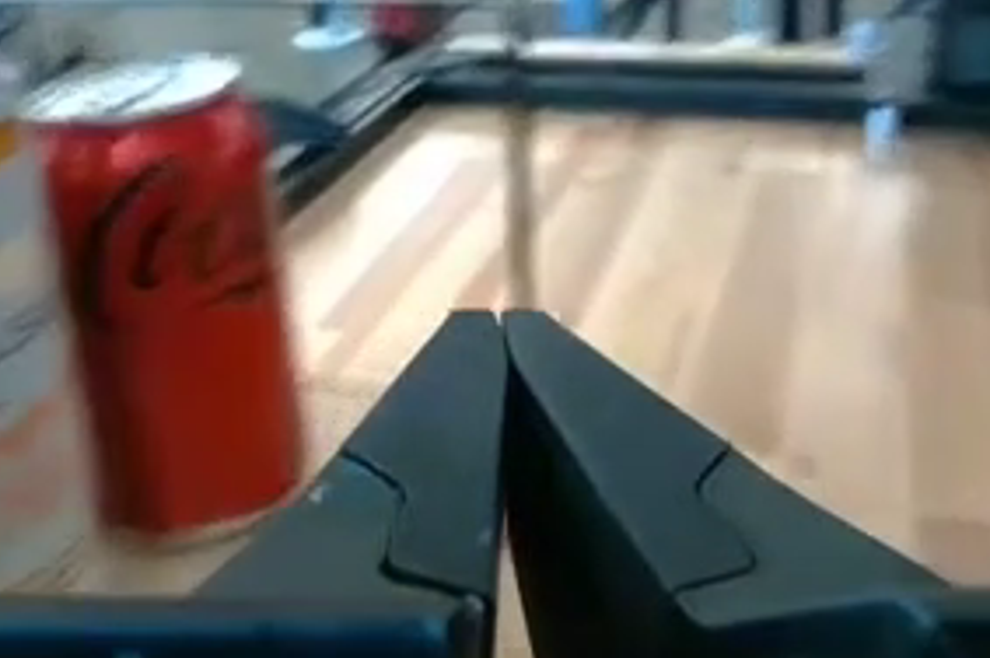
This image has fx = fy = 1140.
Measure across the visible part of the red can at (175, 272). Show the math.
Physical size: about 12.6 cm
Opposite edges: (137, 65), (223, 529)
Size in pixels = sqrt((223 - 137)^2 + (529 - 65)^2) = 472 px
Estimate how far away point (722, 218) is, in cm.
60.0
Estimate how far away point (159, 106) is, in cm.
27.8
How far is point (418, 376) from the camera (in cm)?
8.8
